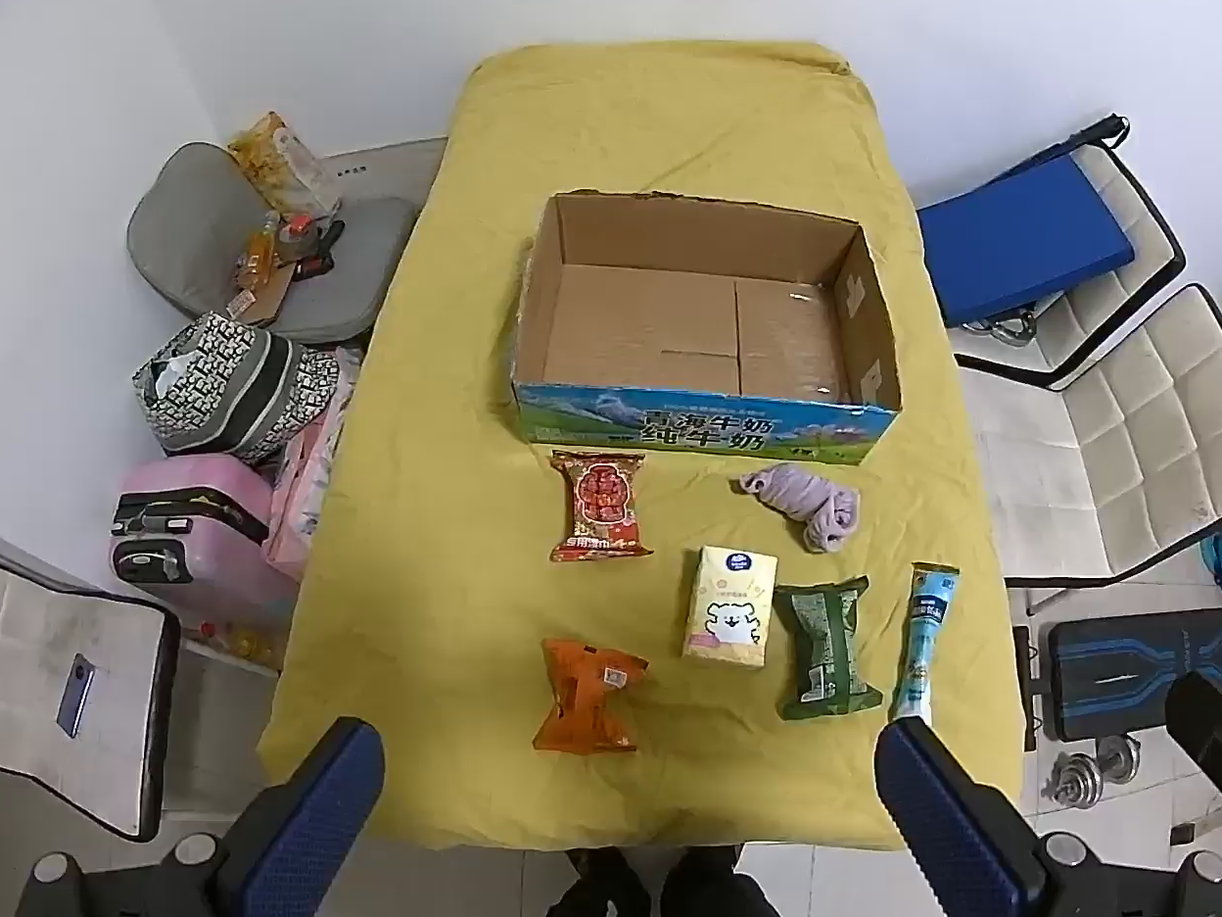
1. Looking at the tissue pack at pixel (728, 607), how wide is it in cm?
6.5
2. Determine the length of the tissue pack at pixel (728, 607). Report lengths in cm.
9.1
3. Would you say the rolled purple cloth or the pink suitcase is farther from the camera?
pink suitcase
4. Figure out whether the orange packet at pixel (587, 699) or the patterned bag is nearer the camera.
orange packet
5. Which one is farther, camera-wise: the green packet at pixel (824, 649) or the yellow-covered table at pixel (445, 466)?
yellow-covered table
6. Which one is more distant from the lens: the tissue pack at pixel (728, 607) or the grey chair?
grey chair
